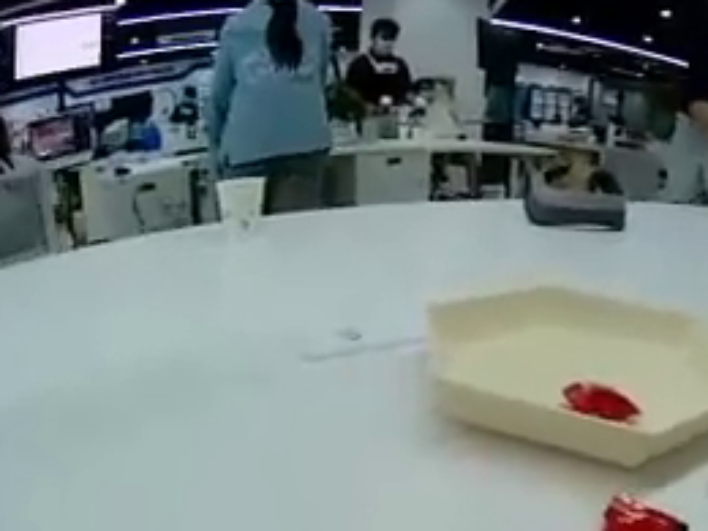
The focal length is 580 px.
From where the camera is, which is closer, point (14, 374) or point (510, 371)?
point (510, 371)

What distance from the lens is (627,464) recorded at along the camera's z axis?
0.243m

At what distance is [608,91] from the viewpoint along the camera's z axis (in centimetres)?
526.8

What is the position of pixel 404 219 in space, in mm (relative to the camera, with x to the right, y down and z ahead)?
(77, -73, 905)

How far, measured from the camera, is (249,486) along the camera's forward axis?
0.263 m

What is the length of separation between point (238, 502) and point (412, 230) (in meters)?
0.611

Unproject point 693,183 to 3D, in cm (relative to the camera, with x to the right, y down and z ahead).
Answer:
(94.0, -28.6, 144.6)

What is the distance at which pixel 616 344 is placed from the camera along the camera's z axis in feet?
1.294

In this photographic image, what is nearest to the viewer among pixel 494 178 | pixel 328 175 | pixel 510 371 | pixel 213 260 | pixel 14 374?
pixel 510 371

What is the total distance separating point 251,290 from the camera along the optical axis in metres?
0.574

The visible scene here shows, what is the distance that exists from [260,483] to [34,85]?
274.2 centimetres

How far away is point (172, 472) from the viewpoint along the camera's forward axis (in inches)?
10.95

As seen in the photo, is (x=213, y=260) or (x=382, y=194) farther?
(x=382, y=194)

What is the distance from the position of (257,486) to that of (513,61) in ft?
13.480

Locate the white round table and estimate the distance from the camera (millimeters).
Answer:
(69,480), 274 millimeters

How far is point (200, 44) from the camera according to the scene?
569.9cm

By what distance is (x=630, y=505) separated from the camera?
0.685 ft

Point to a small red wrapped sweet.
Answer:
(603, 401)

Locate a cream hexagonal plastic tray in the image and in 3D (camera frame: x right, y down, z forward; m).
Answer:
(518,339), at (0.120, 0.052, 0.407)

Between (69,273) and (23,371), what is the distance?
0.339 metres
